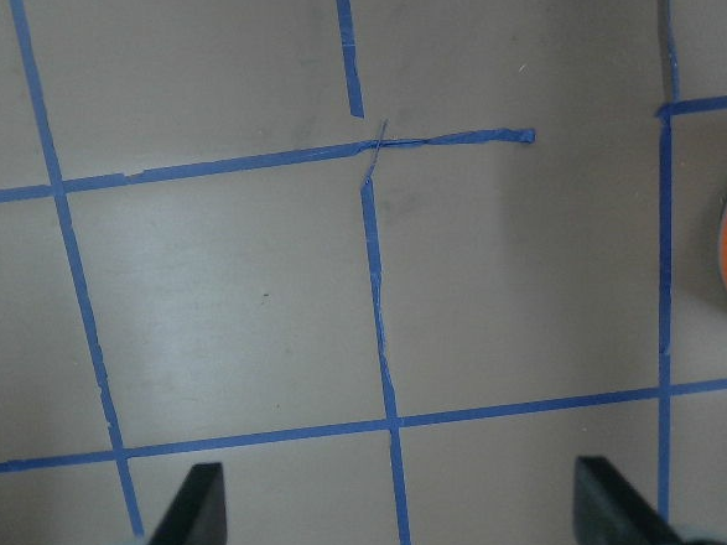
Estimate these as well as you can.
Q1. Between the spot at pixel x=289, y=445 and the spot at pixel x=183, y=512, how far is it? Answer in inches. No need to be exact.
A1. ~16 inches

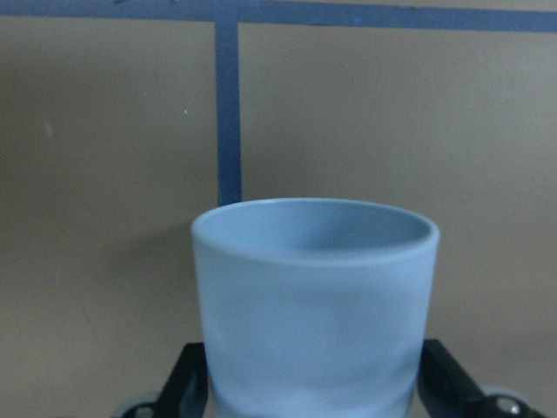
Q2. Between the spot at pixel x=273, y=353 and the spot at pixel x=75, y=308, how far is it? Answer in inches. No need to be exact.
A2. ~4 inches

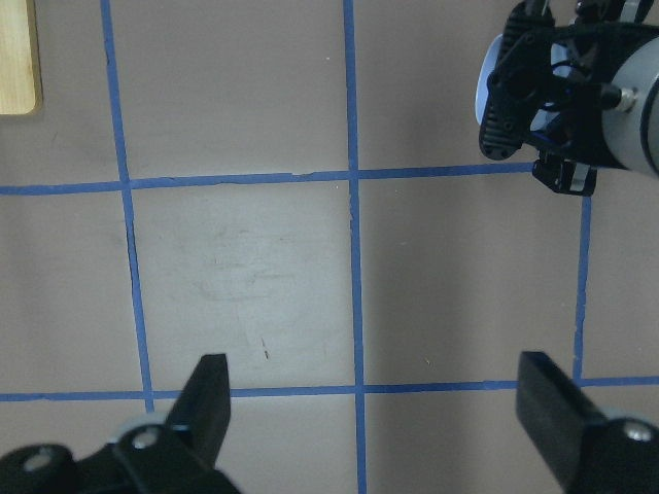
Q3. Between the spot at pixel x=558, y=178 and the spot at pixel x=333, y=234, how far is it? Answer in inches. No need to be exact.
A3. ~9 inches

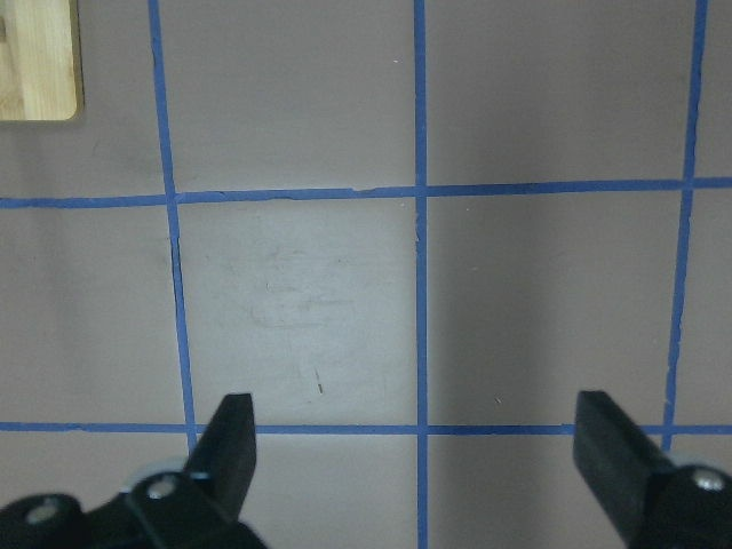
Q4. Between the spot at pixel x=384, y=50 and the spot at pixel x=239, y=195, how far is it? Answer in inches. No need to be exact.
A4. ~7 inches

